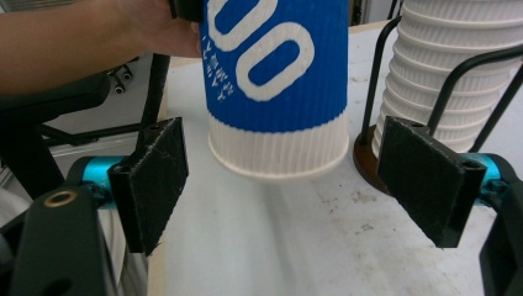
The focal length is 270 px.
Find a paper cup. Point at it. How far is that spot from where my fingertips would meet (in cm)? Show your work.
Where the fingertips would meet: pixel (282, 163), depth: about 11.2 cm
Paper cup: pixel (275, 42), depth: about 9.6 cm
Ahead = object depth - fingertip depth = 9.6 - 11.2 = -1.6 cm
Right of the fingertips: about -0.4 cm
Down from the fingertips: about -4.4 cm
Straight-line distance = sqrt(ahead^2 + right^2 + down^2) = sqrt((-1.6)^2 + (-0.4)^2 + (-4.4)^2) = 4.7 cm
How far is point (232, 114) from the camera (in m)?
0.113
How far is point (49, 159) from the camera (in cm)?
41.9
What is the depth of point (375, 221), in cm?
21.9
